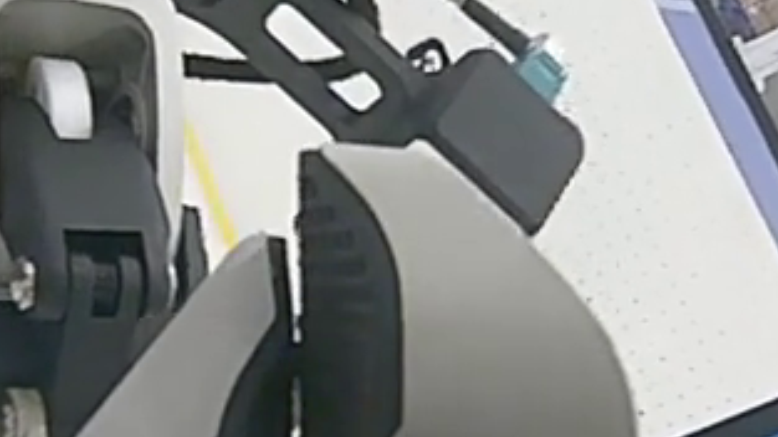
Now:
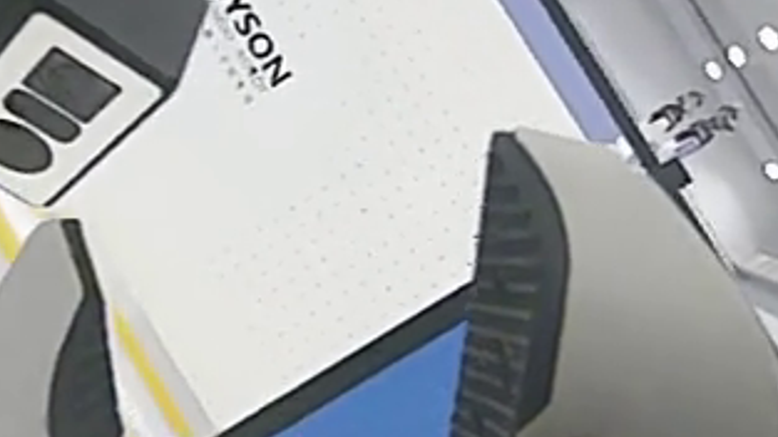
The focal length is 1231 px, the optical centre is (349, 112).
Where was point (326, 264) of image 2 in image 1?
hidden
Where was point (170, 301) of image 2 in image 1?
hidden
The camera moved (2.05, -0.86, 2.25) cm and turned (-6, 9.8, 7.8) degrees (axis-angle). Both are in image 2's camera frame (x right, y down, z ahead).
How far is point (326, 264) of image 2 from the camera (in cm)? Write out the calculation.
Match in image 1: hidden, so can't triangulate
Depth by eye ≈ 143.3 cm
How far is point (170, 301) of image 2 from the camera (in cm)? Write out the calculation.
Match in image 1: hidden, so can't triangulate
Depth by eye ≈ 144.4 cm
